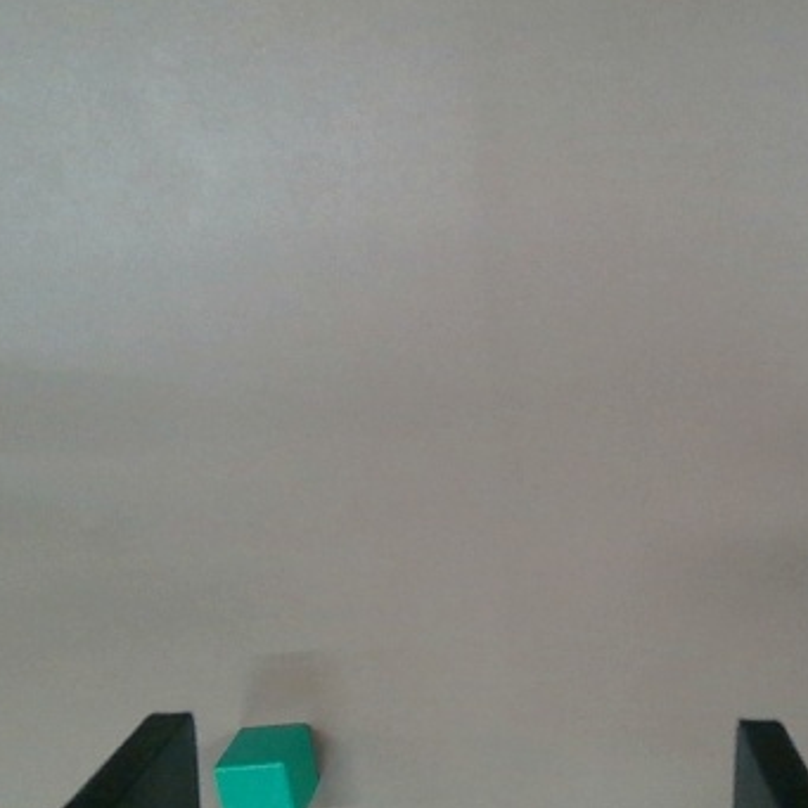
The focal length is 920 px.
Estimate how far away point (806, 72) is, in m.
0.534
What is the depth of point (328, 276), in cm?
57.1
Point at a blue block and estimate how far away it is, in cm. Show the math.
Pixel: (264, 773)
Edges: (216, 783), (315, 774)
Span in pixels = sqrt((315 - 216)^2 + (783 - 774)^2) = 99 px
Actual span ≈ 6.4 cm
Depth = focal length * actual span / span in pixels = 920 * 6.4 / 99 = 59.5 cm
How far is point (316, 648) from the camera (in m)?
0.618
